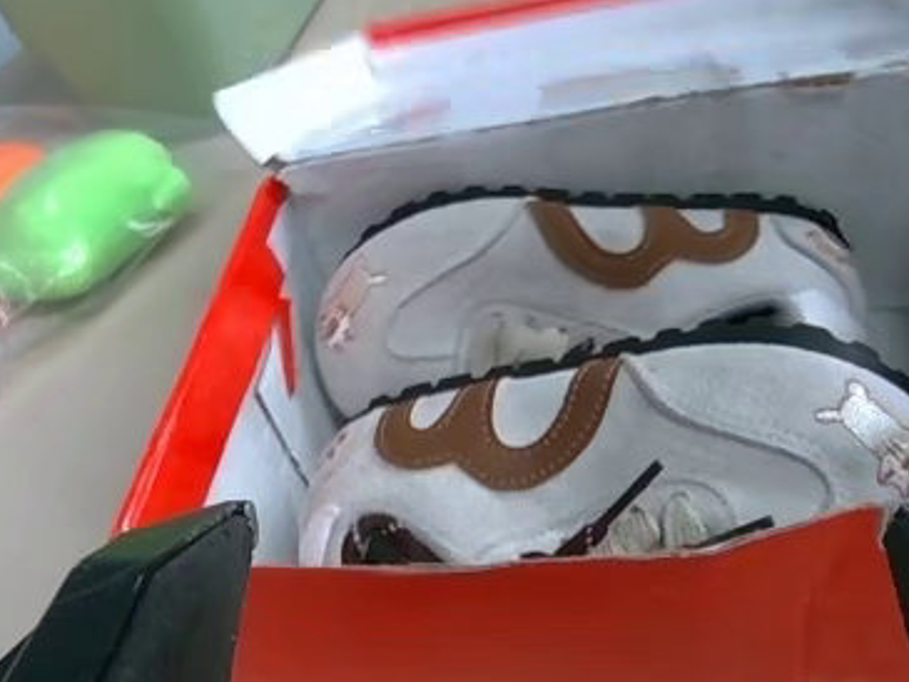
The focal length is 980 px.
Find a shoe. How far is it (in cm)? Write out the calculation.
Location: (471, 287)
Opposite edges: (316, 317), (841, 240)
Span in pixels = sqrt((841 - 316)^2 + (317 - 240)^2) = 531 px
True span: about 14.3 cm
Distance = focal length * true span / span in pixels = 980 * 14.3 / 531 = 26.4 cm
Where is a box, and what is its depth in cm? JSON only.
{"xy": [798, 70], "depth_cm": 24.6}
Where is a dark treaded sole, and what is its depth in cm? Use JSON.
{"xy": [765, 202], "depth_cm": 25.7}
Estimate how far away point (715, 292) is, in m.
0.239
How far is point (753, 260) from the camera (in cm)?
24.0
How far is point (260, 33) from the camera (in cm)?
49.1
